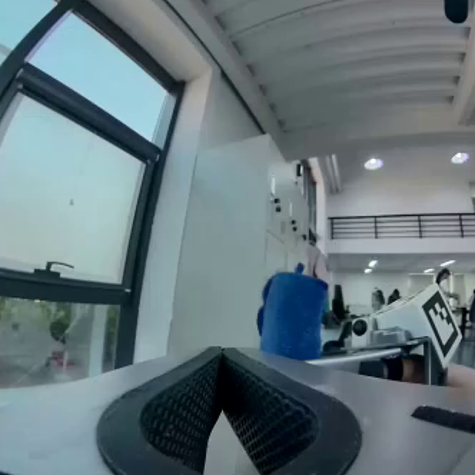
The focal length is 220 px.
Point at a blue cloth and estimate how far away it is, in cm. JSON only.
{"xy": [289, 316], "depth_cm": 14.1}
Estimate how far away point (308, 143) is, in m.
2.193
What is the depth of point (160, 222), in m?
1.194
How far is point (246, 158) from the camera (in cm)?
98.9
